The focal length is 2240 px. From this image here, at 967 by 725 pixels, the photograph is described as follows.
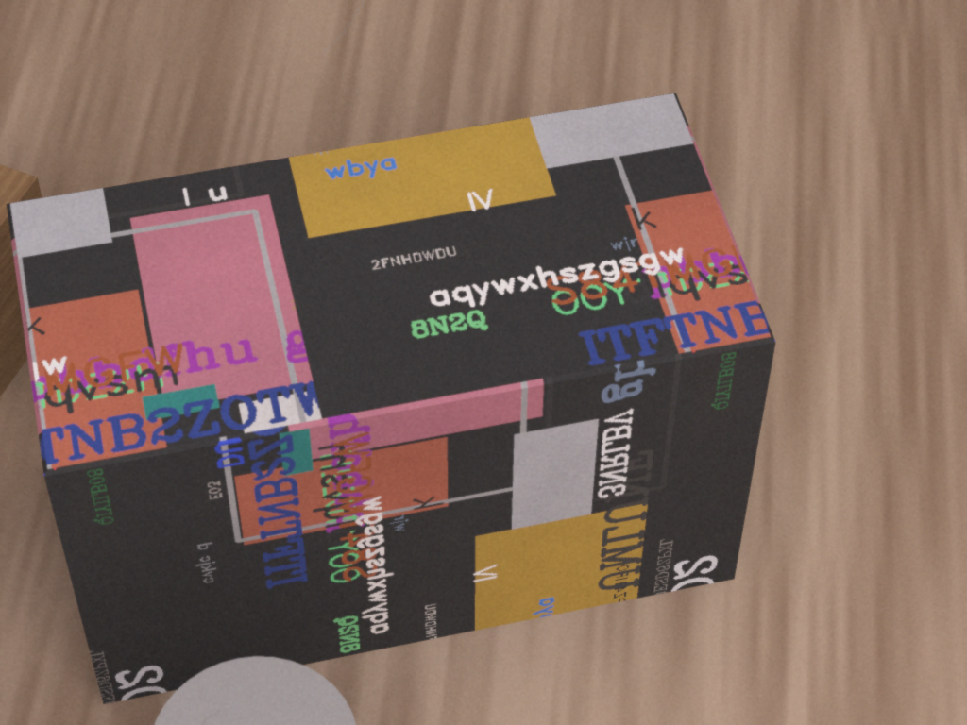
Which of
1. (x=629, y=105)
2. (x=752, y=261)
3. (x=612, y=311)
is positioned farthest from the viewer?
(x=752, y=261)

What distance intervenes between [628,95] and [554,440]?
163 mm

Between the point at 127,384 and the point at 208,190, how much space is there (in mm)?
47

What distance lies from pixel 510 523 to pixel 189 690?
4.43 inches

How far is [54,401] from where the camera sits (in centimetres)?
39.0

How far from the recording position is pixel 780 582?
463mm

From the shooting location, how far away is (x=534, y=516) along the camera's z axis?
1.399 feet

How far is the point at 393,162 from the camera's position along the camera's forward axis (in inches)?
16.75

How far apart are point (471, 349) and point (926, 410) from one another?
0.136 metres

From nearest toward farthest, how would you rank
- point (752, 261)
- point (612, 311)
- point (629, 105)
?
1. point (612, 311)
2. point (629, 105)
3. point (752, 261)

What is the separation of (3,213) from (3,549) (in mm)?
70

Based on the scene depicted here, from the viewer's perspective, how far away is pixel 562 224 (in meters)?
0.416

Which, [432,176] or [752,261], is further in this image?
[752,261]

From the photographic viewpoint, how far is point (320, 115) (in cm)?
54.4

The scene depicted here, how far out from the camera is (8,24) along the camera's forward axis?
56.3 cm

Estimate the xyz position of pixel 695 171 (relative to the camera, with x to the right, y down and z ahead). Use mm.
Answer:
(40, -36, 424)

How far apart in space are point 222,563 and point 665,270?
0.098 metres

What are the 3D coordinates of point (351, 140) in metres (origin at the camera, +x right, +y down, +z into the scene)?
(-0.032, -0.053, 0.539)

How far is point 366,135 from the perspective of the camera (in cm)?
54.0

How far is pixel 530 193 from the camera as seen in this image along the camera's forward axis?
0.421 meters

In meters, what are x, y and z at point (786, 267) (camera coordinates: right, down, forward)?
(0.069, -0.022, 0.515)
